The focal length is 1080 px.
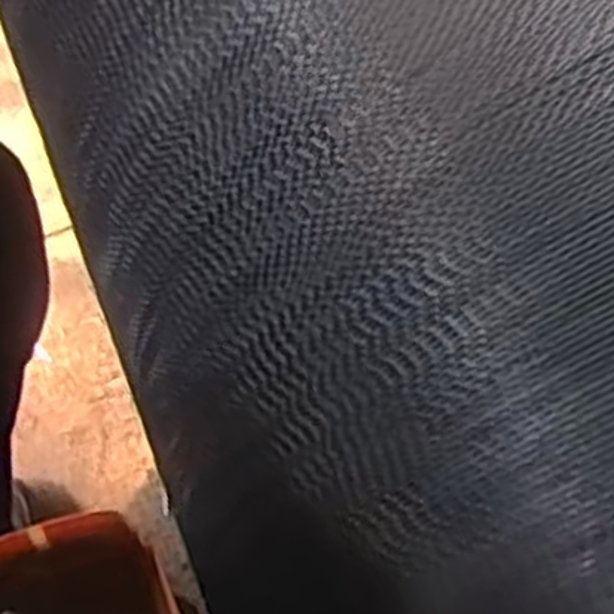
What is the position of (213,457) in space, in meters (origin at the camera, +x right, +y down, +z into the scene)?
(-0.042, 0.068, 0.490)

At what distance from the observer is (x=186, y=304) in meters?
0.520

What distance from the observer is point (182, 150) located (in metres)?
0.513

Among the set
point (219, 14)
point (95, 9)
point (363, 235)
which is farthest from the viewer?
point (95, 9)

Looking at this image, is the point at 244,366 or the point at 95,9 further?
the point at 95,9

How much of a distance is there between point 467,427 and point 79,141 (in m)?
0.297

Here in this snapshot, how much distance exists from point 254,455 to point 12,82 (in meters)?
0.763

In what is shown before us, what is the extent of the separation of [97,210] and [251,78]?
5.70 inches

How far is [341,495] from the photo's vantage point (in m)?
0.453

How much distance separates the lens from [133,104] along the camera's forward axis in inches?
21.34

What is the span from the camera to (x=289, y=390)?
0.469m

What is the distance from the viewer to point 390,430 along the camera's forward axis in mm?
436

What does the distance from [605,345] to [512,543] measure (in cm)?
7.9

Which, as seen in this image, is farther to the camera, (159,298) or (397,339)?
(159,298)

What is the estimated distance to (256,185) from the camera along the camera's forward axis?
0.479 metres

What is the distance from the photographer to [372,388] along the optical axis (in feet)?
1.455

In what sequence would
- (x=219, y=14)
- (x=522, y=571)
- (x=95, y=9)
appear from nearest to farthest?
(x=522, y=571) < (x=219, y=14) < (x=95, y=9)

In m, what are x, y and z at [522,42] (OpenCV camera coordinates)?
(0.083, -0.103, 0.422)

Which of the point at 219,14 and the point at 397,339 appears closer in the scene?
the point at 397,339

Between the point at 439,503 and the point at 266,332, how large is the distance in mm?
111

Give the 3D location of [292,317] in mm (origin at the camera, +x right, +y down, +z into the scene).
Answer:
(-7, 4, 468)

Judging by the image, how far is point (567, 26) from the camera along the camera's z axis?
1.373 feet

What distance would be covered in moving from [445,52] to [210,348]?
174 millimetres
